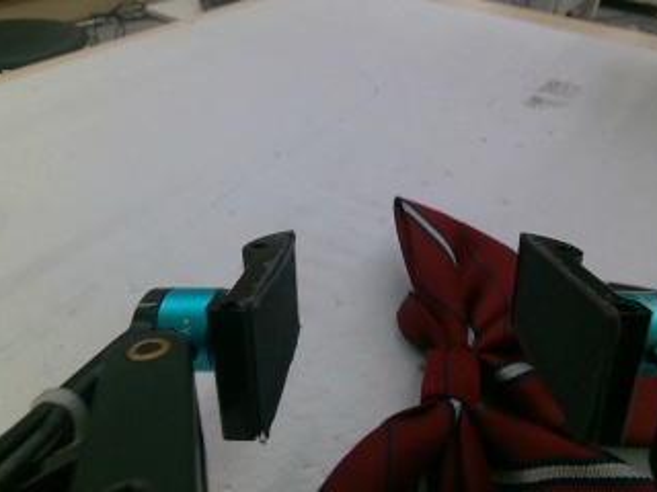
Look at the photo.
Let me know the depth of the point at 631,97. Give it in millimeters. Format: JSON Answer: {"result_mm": 281}
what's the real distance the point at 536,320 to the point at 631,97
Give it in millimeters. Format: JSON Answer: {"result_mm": 276}
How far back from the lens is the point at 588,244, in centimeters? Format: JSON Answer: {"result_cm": 18.1}
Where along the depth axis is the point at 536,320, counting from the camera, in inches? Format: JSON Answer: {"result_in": 3.5}
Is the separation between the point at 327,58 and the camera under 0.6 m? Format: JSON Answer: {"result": true}
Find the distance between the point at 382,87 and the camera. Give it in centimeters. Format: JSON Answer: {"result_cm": 29.4}
